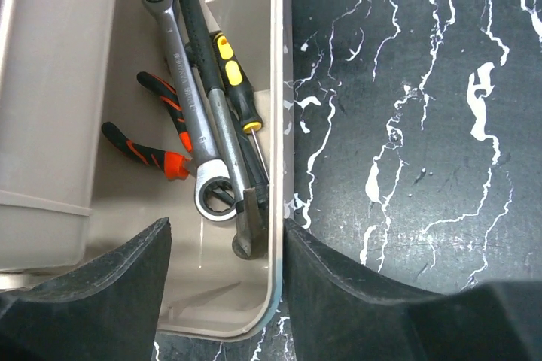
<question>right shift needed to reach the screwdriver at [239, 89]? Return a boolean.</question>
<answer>True</answer>
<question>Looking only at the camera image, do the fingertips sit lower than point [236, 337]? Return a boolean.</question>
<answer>False</answer>
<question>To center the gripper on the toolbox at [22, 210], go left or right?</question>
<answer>left</answer>
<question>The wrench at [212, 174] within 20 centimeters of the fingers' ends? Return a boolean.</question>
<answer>True</answer>
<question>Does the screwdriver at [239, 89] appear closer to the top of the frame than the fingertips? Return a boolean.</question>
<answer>True</answer>
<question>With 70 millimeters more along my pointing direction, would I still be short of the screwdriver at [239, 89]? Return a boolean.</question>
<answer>True</answer>
